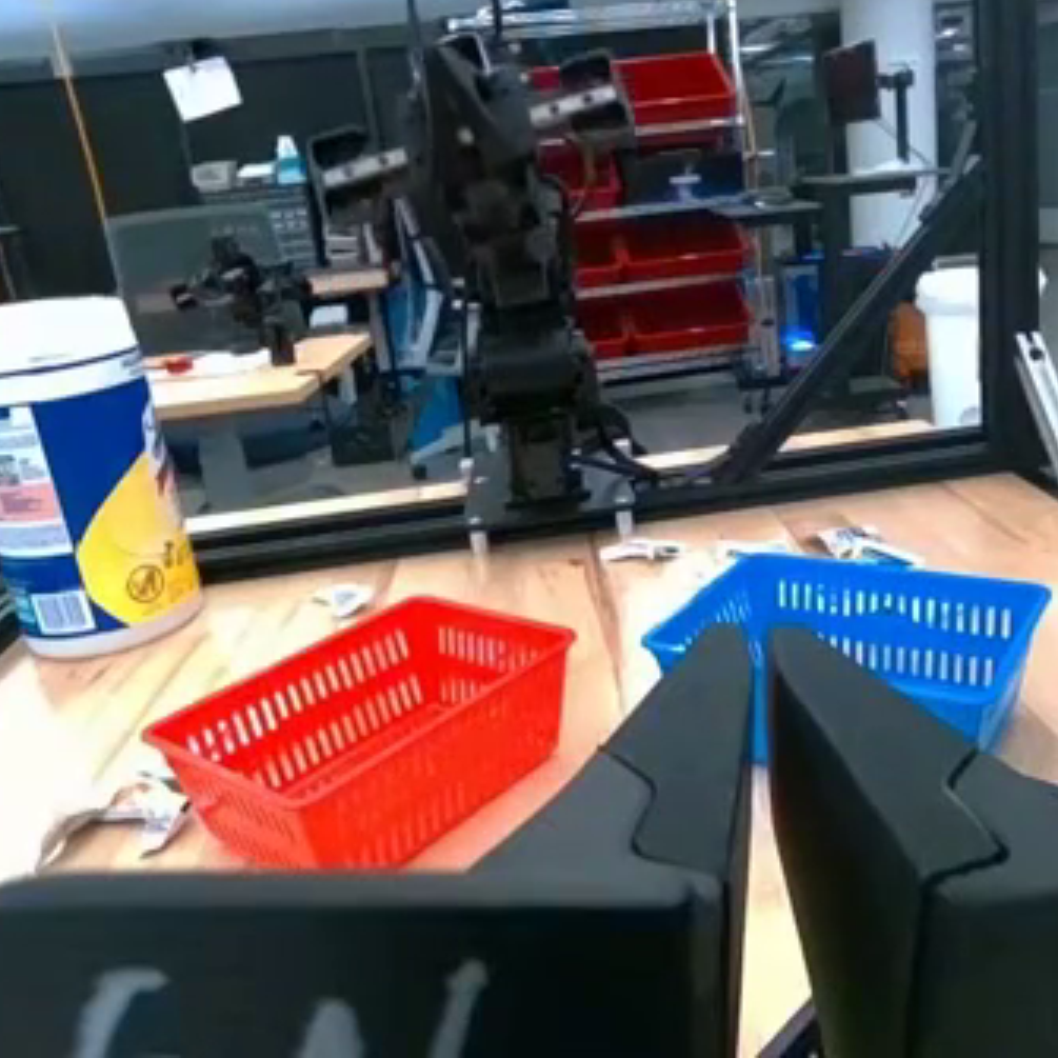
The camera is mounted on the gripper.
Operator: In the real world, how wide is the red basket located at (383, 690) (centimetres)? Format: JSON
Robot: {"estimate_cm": 15.7}
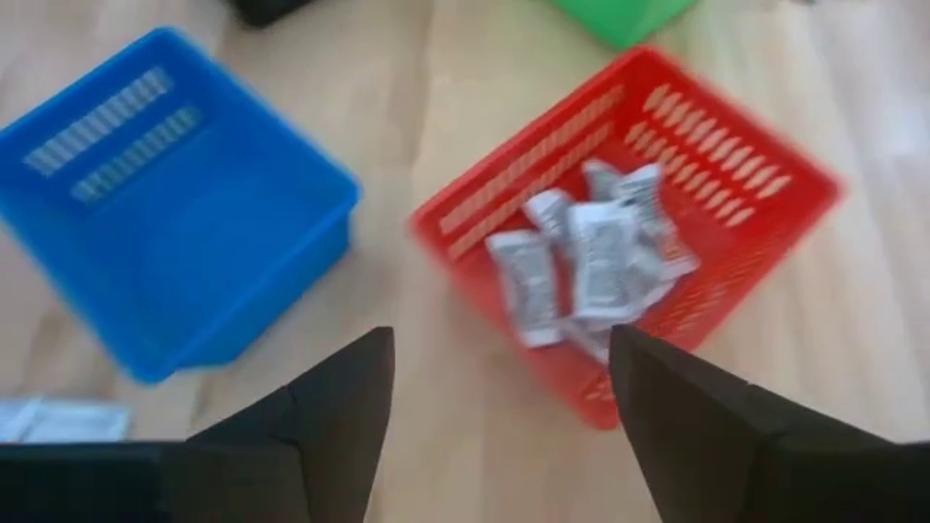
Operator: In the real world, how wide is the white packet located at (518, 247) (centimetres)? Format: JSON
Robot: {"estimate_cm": 2.7}
